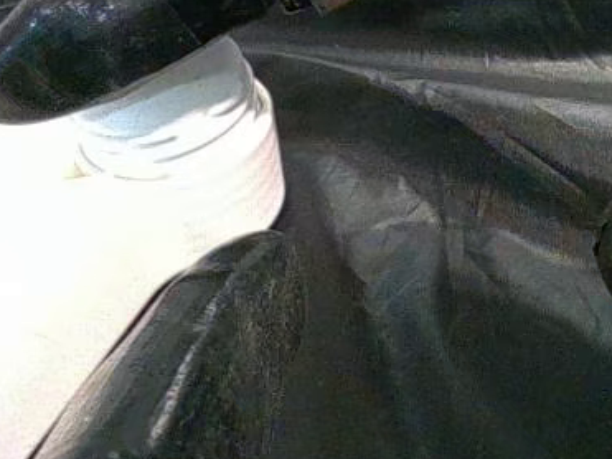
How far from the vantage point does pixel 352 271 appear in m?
0.18

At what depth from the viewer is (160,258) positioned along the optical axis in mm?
169

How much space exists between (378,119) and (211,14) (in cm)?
11.4

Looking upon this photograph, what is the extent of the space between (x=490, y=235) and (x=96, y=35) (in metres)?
0.12

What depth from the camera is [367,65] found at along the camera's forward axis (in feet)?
0.77

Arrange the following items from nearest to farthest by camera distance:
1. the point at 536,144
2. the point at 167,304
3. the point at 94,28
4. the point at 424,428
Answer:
the point at 167,304 < the point at 94,28 < the point at 424,428 < the point at 536,144

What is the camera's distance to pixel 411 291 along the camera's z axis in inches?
6.92

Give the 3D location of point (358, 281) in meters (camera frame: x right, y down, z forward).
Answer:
(0.014, 0.014, 0.180)

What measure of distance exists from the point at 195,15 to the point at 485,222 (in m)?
0.11

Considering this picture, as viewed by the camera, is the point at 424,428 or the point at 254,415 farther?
the point at 424,428

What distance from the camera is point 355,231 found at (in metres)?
0.19

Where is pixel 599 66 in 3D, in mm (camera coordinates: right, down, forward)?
(103, -56, 219)

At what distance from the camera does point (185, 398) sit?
6.7 centimetres

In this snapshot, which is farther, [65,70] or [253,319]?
[65,70]

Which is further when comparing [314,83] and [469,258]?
[314,83]

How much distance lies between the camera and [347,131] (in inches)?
8.57

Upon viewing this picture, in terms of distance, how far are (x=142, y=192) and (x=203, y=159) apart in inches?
0.67

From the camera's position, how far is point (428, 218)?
0.19 m

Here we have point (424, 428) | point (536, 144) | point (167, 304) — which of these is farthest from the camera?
point (536, 144)

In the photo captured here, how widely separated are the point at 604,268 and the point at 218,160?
90mm

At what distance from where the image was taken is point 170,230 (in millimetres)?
167

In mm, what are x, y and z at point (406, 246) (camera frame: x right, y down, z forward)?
(28, 5, 185)
